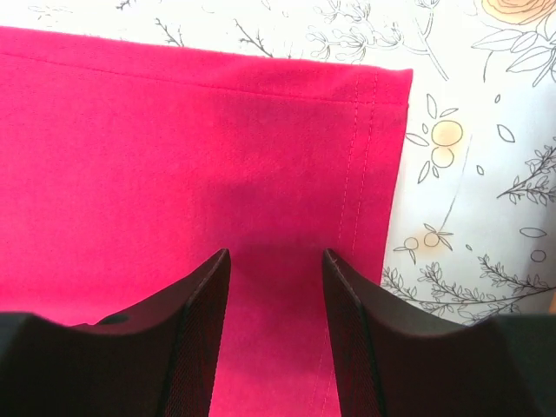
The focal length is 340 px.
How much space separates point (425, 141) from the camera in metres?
0.144

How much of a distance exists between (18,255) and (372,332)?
0.559 feet

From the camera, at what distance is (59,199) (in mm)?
157

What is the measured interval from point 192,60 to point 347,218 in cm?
9.5

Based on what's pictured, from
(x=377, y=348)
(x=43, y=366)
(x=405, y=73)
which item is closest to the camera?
(x=43, y=366)

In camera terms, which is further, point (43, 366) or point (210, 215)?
point (210, 215)

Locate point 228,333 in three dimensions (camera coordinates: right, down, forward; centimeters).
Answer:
(-2.4, 5.8, 16.4)

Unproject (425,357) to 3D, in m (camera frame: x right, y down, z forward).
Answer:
(0.021, 0.020, 0.047)

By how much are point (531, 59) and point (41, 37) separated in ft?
0.671

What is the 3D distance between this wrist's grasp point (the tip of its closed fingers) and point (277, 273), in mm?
12

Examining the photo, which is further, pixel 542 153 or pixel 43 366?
pixel 542 153

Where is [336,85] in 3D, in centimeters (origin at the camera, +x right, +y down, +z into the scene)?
(2.4, -5.3, 14.2)

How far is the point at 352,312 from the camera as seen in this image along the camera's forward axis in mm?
88

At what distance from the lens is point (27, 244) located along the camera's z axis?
0.161m

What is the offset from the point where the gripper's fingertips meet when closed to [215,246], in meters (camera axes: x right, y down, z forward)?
(-0.027, -0.004, 0.008)

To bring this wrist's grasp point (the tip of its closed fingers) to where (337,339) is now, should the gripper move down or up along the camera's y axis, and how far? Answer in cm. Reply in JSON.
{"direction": "down", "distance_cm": 2.1}

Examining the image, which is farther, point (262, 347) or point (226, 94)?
point (262, 347)

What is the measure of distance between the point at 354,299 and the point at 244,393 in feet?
0.365

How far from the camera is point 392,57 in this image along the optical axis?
13.9 centimetres

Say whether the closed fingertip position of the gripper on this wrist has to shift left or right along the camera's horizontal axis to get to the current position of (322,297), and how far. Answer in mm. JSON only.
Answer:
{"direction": "right", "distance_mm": 22}

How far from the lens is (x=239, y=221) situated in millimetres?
154

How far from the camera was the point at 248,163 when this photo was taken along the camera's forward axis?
0.489 feet

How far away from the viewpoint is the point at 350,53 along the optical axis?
0.459 ft

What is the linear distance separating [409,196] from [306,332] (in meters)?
0.079

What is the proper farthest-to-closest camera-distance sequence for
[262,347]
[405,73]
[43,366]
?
[262,347], [405,73], [43,366]

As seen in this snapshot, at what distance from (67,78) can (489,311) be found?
0.216 m

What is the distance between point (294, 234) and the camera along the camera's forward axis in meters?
0.154
